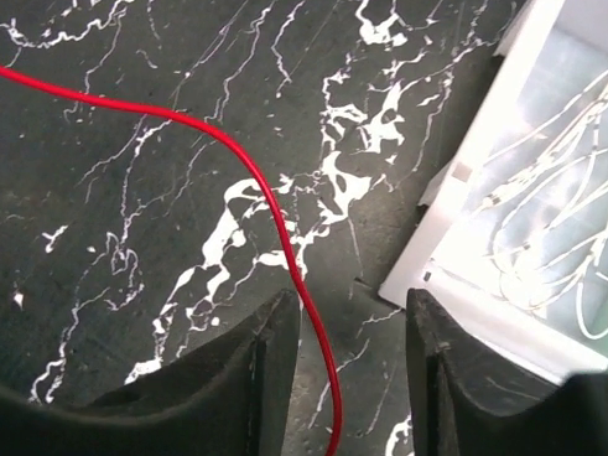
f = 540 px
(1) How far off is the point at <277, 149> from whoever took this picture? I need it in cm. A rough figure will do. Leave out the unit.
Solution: 28
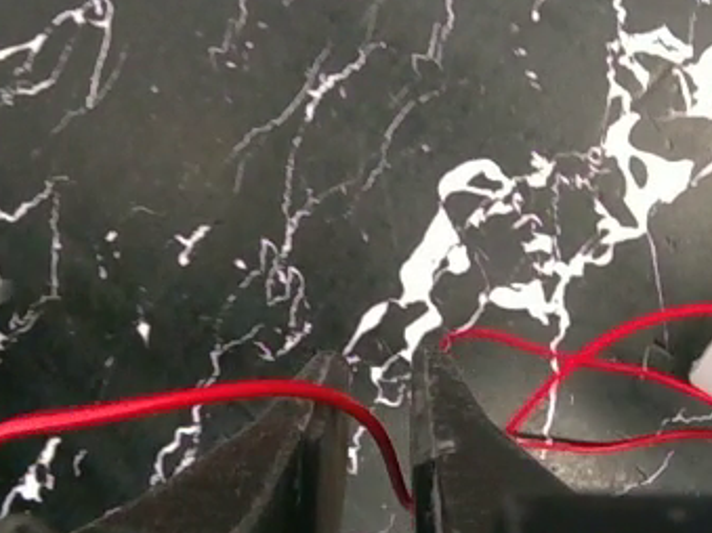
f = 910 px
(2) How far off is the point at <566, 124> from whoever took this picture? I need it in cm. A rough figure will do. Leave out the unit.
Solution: 27
